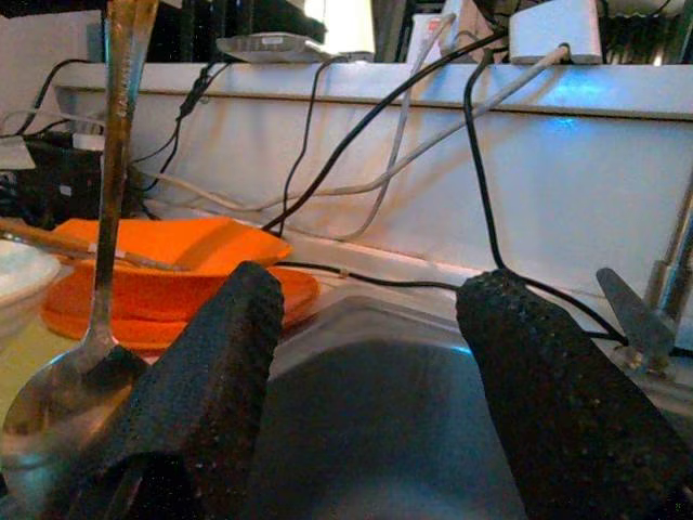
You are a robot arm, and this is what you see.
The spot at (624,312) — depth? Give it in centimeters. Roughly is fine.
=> About 31 cm from the camera.
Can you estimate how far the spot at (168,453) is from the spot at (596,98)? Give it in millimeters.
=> About 410 mm.
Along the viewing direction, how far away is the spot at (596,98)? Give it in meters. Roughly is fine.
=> Approximately 0.36 m.
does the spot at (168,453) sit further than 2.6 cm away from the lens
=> yes
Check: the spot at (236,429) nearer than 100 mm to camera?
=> yes
